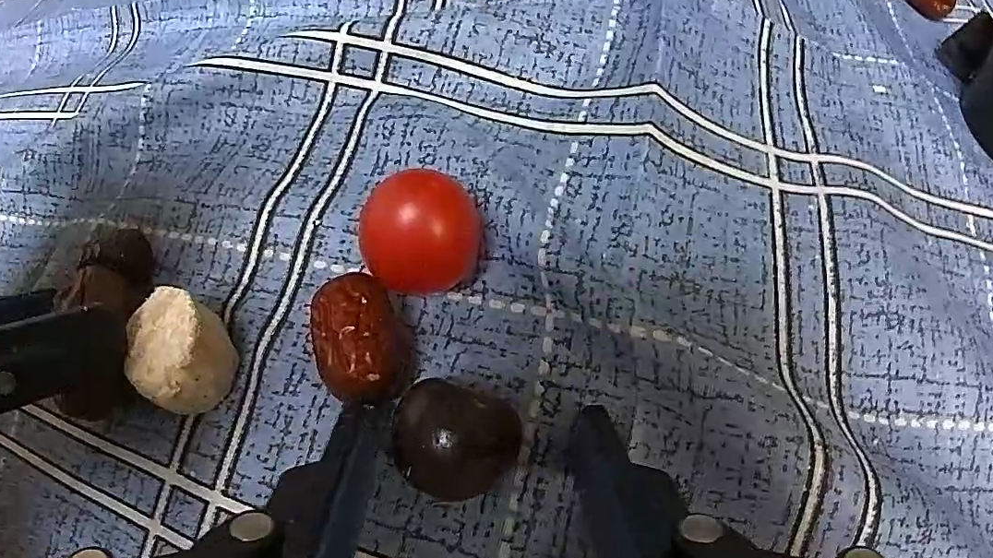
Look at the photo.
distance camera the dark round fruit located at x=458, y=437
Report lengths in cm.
11.0
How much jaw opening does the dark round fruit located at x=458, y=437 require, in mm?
28
